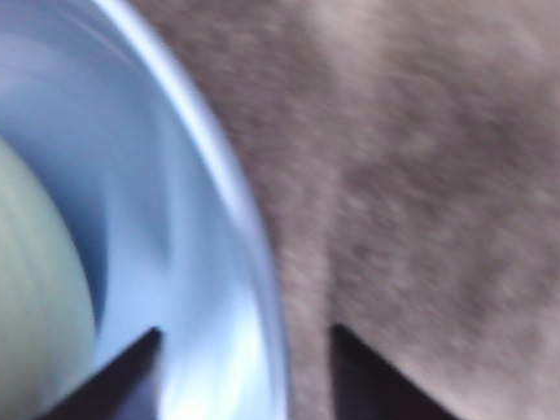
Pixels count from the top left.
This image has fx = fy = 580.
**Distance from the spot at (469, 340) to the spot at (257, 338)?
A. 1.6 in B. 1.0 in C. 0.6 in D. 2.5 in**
A

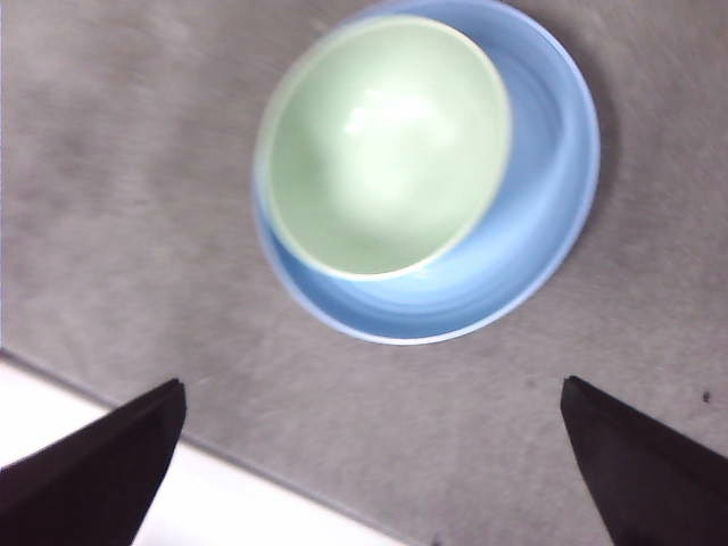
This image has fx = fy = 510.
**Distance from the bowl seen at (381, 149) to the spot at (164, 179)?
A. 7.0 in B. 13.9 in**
A

